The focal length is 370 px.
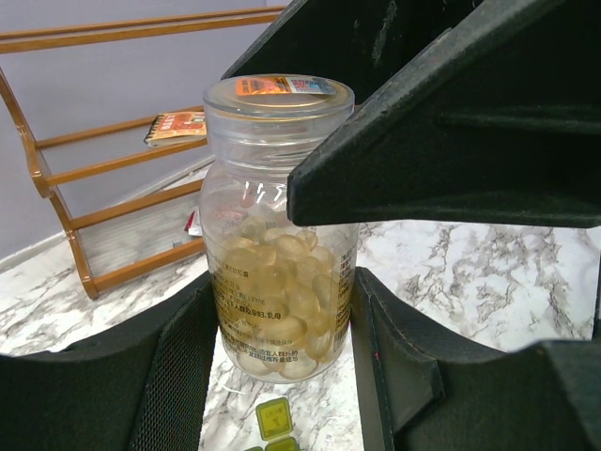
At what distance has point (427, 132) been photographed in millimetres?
74

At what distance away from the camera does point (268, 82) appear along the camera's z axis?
9.7cm

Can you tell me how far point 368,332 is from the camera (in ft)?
0.36

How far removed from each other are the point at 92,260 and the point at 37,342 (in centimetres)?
14.5

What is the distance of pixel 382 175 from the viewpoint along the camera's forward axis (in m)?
0.08

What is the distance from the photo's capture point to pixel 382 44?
141 millimetres

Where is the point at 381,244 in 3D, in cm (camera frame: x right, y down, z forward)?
(12.0, 2.2, 56.8)

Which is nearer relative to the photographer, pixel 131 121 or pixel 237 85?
pixel 237 85

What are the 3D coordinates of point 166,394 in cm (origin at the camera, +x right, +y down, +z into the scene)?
(-3.2, 3.8, 8.5)

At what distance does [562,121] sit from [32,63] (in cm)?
64.3

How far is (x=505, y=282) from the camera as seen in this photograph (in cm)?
49.9

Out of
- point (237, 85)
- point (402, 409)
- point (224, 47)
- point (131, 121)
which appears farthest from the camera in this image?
point (224, 47)

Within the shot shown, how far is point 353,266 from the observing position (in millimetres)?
119

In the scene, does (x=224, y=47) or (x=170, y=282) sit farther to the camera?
(x=224, y=47)

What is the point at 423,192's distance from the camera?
0.08 metres

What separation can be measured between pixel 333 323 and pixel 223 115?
73mm

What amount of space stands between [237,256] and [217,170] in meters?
0.02

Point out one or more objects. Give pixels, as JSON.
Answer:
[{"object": "clear pill bottle", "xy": [276, 188]}]
